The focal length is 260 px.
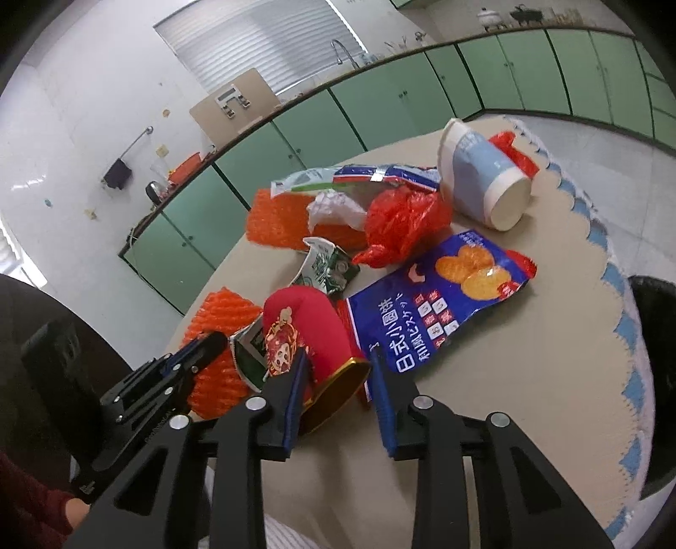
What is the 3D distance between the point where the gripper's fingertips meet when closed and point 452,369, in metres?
0.063

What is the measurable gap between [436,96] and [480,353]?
221.4 cm

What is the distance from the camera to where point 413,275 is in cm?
17.2

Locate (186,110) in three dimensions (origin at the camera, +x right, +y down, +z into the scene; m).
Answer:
(-1.178, -1.379, 1.398)

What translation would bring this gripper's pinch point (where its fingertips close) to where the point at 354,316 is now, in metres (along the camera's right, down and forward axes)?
(0.011, -0.016, 0.056)

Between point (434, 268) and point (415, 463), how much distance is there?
11.9 centimetres

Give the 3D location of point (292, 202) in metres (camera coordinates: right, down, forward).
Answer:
(-0.043, -0.080, 0.232)

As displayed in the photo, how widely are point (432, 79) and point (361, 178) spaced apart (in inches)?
83.44

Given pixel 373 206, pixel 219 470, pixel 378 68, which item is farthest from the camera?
pixel 378 68

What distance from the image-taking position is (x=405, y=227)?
0.516 feet

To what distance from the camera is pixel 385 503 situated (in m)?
0.097

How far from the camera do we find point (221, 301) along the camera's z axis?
0.211 meters

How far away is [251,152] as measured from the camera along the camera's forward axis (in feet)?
4.462

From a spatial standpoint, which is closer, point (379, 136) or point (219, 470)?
point (219, 470)

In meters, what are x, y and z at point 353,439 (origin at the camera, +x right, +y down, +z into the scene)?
(0.009, 0.089, 0.133)

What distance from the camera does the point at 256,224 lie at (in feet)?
0.826

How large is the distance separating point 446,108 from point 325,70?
1009mm

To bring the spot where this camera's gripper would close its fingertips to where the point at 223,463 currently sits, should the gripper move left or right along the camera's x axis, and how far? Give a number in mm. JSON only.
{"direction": "left", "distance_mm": 31}

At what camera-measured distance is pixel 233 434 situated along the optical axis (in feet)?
0.203

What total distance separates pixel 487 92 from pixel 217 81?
228.1 centimetres

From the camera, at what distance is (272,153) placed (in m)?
1.407

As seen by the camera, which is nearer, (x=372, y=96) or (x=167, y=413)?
(x=167, y=413)

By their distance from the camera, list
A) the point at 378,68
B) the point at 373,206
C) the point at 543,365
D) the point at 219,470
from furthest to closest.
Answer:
the point at 378,68 > the point at 373,206 > the point at 543,365 > the point at 219,470

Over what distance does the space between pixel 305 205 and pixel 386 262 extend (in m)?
0.107

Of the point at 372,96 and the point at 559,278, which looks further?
the point at 372,96

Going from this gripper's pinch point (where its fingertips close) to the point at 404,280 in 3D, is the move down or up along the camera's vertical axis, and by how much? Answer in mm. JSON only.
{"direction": "up", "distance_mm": 42}

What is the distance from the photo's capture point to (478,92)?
1.598m
